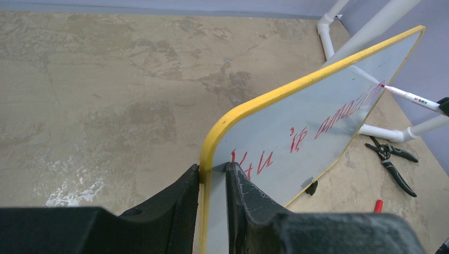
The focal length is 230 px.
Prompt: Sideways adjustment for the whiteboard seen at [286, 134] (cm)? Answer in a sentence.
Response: For the fingers to line up with the whiteboard, the hand should shift 5.6 centimeters right.

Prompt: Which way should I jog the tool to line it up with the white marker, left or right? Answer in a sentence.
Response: To center on the white marker, the arm must translate right.

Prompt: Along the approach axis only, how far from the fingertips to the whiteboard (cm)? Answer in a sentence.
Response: Counting only the direction the gripper points, the whiteboard is ahead of the jaw tips by 4.2 centimeters.

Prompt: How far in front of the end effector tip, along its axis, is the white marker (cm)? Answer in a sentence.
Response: Along where the gripper points, the separation between its tips and the white marker is 15.2 centimeters.

